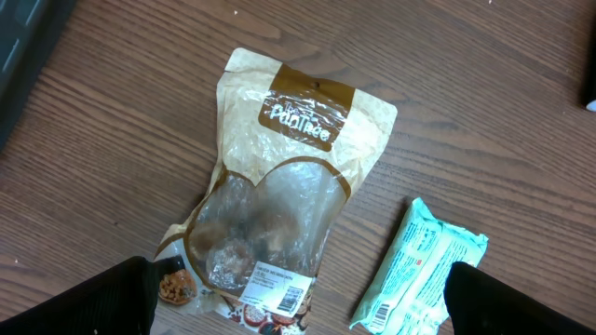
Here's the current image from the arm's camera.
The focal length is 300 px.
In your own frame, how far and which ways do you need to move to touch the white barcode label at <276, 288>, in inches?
0.7 inches to the left, 4.6 inches down and 3.9 inches forward in the hand's frame.

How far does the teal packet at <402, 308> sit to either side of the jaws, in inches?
Approximately 3.6 inches to the right.

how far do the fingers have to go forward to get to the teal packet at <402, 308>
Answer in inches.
4.3 inches forward.

